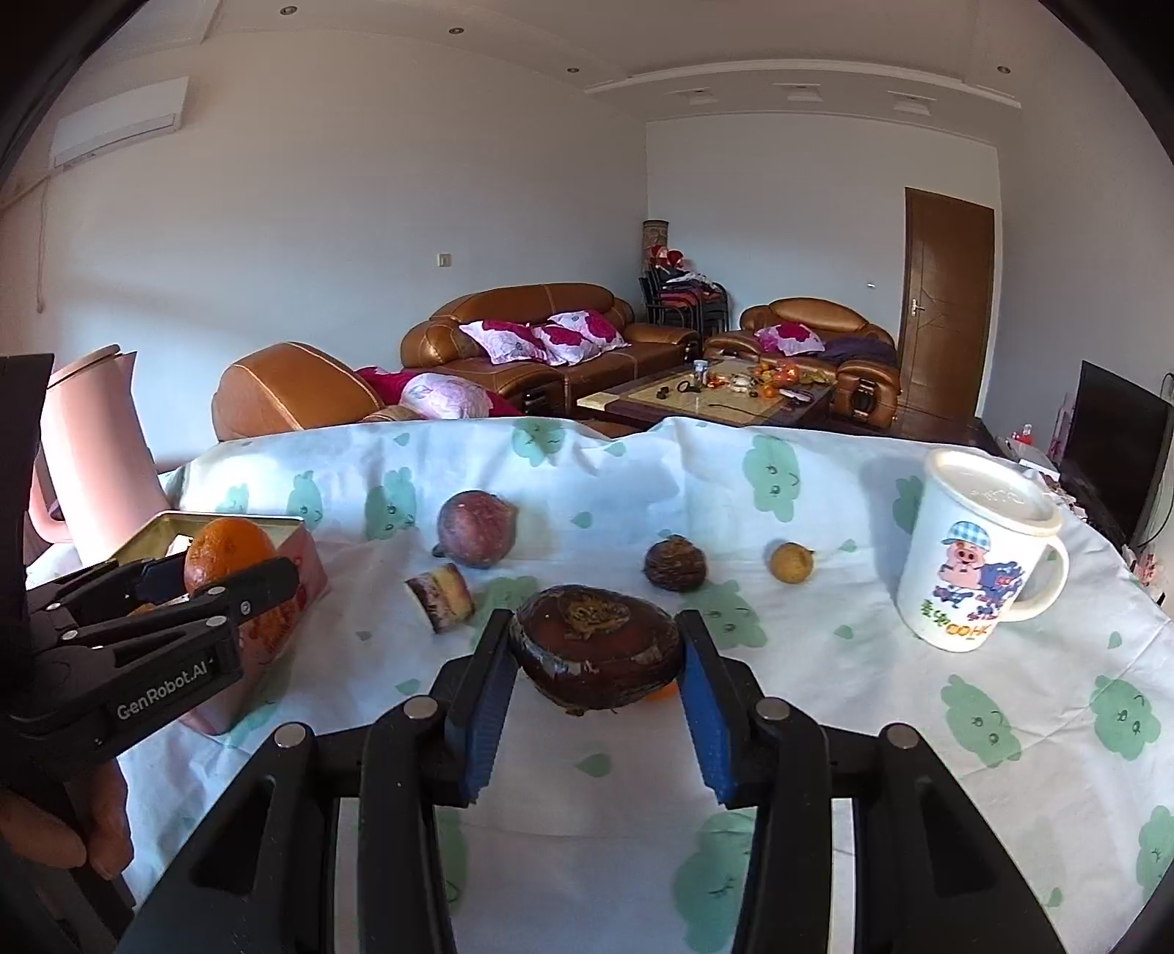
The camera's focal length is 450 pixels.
> Find the cup in the camera frame (x right, y down, z forward) and report its coordinates in cm.
(19.5, 2.3, 16.7)
